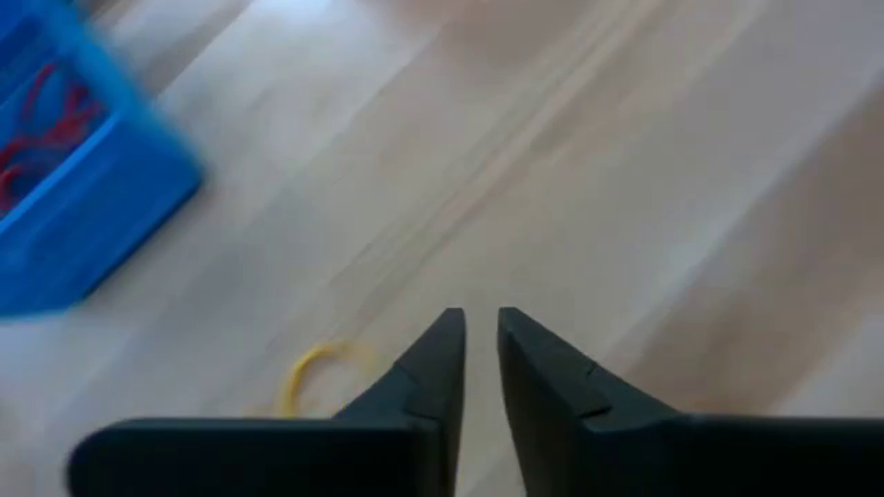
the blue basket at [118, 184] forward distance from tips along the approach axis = 2.5 in.
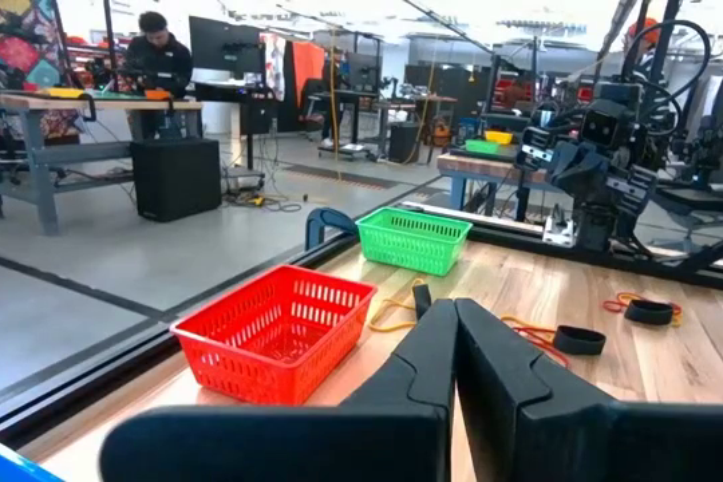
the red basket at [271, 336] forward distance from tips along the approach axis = 10.8 in.
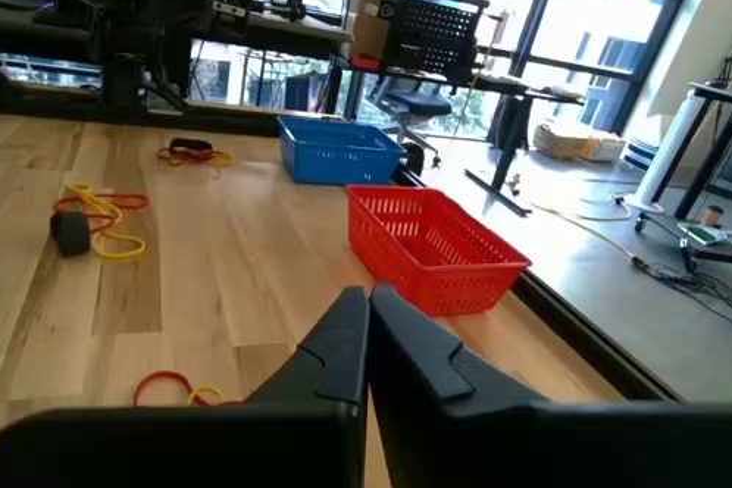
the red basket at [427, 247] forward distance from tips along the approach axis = 14.4 in.
